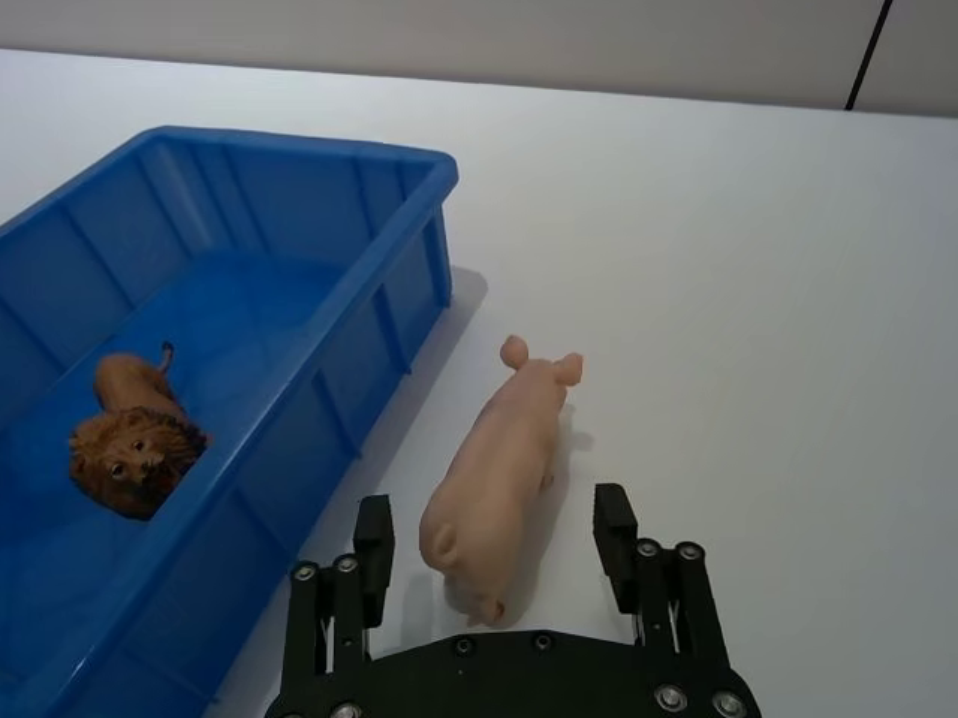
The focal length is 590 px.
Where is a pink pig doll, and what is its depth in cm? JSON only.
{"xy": [494, 479], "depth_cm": 17.7}
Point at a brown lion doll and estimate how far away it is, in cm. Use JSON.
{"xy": [136, 434], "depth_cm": 17.3}
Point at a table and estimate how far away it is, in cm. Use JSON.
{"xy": [749, 225], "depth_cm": 32.3}
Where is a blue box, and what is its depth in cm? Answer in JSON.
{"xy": [271, 142], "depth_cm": 28.7}
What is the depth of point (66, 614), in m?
0.206
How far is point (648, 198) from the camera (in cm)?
34.9
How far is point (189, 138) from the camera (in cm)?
29.8
